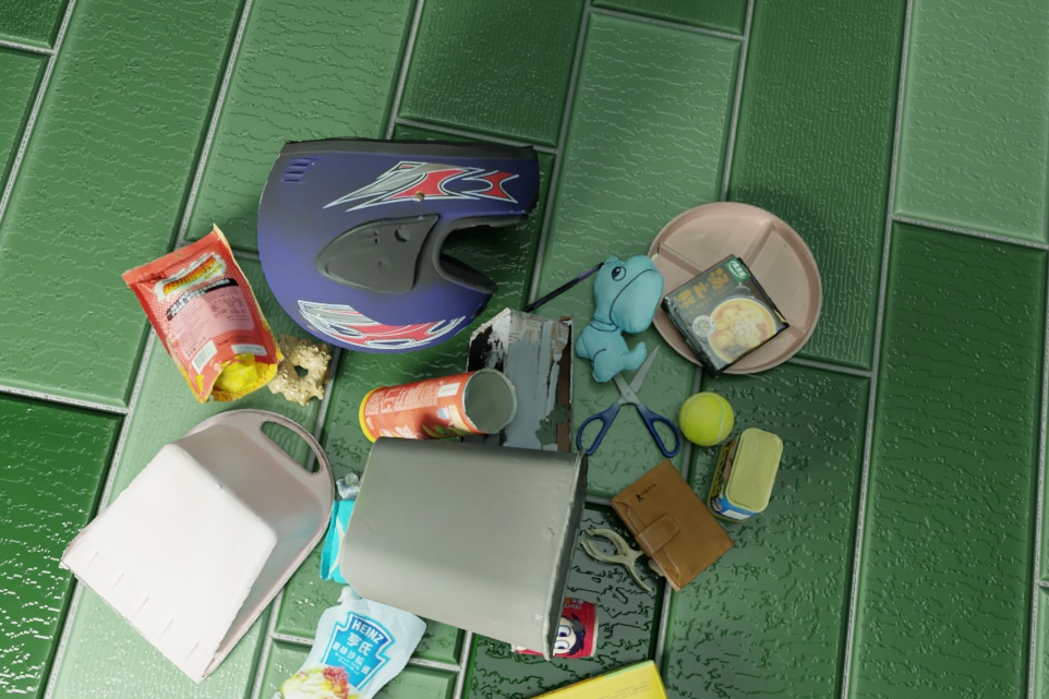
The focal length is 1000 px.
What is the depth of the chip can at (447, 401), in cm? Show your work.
Edges: (359, 411), (516, 400)
Real size across the view ≈ 17.4 cm
Size in the image = √((516 − 359)² + (411 − 400)²) = 157 px
Distance = focal length × real size / size in the image = 1000 × 17.4 / 157 = 110.8 cm
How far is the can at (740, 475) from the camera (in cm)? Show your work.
Edges: (757, 428), (732, 521)
Real size across the view ≈ 11.4 cm
Size in the image = √((757 − 732)² + (521 − 428)²) = 96 px
Distance = focal length × real size / size in the image = 1000 × 11.4 / 96 = 118.8 cm
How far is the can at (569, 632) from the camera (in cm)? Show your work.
Edges: (513, 649), (595, 649)
Real size across the view ≈ 9.3 cm
Size in the image = 595 − 513 = 82 px
Distance = focal length × real size / size in the image = 1000 × 9.3 / 82 = 113.4 cm
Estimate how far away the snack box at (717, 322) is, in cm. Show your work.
Edges: (698, 274), (751, 352)
Real size across the view ≈ 11.6 cm
Size in the image = √((751 − 698)² + (352 − 274)²) = 94 px
Distance = focal length × real size / size in the image = 1000 × 11.6 / 94 = 123.4 cm
